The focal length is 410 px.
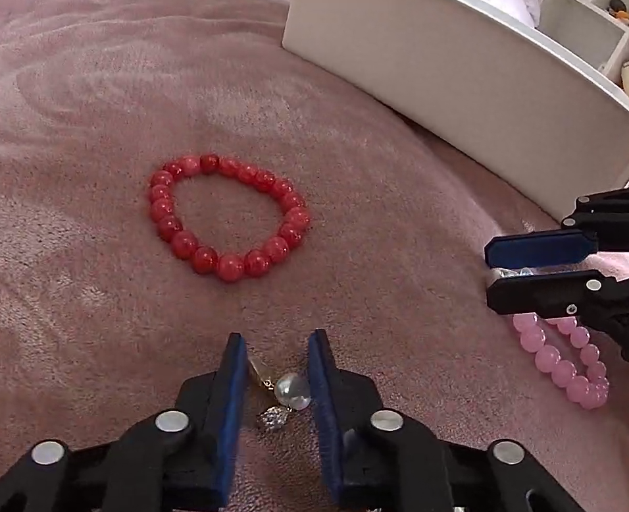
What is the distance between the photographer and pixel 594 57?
0.98m

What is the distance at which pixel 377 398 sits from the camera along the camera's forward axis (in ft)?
0.30

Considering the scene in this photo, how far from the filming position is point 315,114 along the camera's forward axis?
0.23 m

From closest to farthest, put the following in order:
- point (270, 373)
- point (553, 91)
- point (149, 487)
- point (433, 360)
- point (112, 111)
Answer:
point (149, 487)
point (270, 373)
point (433, 360)
point (112, 111)
point (553, 91)

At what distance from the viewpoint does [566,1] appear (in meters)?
0.99

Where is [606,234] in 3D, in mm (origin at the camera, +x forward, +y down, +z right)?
(169, -9, 152)

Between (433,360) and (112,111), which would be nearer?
(433,360)

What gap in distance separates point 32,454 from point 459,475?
85mm

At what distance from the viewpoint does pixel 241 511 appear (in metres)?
0.09

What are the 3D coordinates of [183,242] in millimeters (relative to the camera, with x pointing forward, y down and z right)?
(141, -5, -47)

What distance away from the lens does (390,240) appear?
0.18 meters

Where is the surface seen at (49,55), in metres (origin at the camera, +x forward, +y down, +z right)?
(0.206, -0.137, -0.177)

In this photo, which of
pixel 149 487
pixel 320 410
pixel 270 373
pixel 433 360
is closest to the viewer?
pixel 149 487

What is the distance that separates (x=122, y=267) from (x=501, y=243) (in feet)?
0.56

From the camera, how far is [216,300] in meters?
0.13

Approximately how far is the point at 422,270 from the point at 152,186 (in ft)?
0.39

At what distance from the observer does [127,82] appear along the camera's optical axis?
0.20 m

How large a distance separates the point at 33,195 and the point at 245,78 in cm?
15.8

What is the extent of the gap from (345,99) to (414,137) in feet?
0.17

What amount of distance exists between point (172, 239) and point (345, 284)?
6.7 cm

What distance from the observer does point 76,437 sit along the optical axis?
84 millimetres

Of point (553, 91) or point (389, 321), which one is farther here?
point (553, 91)

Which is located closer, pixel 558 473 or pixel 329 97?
pixel 558 473
